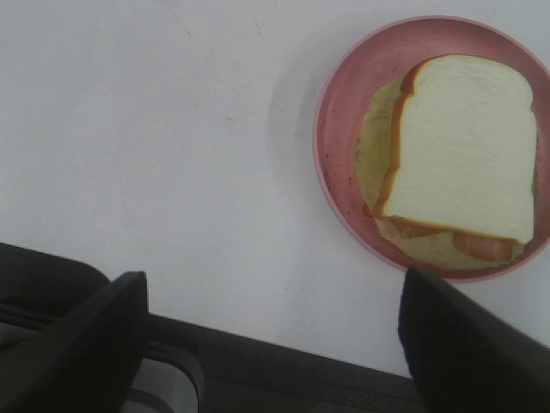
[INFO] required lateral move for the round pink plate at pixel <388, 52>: right
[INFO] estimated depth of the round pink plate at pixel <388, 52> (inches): 14
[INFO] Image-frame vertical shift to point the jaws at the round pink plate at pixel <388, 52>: up
